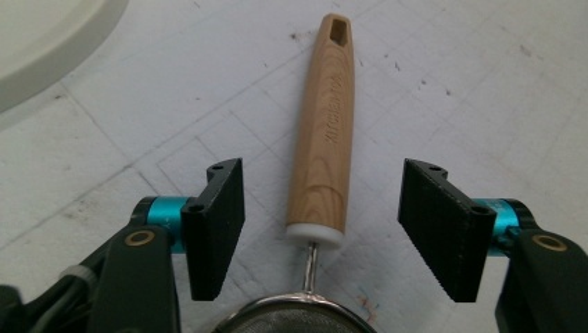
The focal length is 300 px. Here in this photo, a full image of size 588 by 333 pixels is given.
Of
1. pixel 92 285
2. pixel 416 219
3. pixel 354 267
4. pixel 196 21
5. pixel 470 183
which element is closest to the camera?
pixel 92 285

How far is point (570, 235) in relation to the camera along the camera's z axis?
0.134m

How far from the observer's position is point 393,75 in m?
0.163

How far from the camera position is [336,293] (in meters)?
0.109

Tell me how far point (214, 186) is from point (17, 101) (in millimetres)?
111

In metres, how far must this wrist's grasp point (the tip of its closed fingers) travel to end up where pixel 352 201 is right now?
0.021

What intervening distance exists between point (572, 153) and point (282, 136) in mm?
152

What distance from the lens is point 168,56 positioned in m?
0.148

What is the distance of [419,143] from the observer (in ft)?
0.476

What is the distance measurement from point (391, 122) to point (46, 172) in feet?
0.489

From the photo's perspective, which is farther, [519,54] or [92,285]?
[519,54]

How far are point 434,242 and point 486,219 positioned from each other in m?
0.017

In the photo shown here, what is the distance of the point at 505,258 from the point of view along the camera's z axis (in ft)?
0.367

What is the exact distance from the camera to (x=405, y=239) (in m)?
0.122

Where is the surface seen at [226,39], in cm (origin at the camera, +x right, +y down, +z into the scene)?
(-3.6, -6.7, 15.8)

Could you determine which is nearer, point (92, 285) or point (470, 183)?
point (92, 285)

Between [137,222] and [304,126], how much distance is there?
0.238 ft

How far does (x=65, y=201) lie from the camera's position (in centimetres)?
11.0

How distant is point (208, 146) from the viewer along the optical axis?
0.129 meters

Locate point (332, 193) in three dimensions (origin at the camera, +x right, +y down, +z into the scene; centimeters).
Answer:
(1.3, 1.0, 10.7)

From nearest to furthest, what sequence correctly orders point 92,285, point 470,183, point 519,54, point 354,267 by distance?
point 92,285 → point 354,267 → point 470,183 → point 519,54

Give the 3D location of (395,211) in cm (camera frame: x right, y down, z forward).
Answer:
(4.3, 1.9, 12.7)

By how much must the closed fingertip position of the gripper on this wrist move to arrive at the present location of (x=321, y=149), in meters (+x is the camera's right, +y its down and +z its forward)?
(0.001, -0.014, 0.001)

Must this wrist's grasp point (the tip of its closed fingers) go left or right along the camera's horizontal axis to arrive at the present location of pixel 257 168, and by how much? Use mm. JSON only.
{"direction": "left", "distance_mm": 25}

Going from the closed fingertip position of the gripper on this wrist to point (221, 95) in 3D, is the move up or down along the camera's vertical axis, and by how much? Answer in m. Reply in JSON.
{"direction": "up", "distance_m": 0.041}

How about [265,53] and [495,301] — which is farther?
[265,53]

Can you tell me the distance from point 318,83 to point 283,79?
26mm
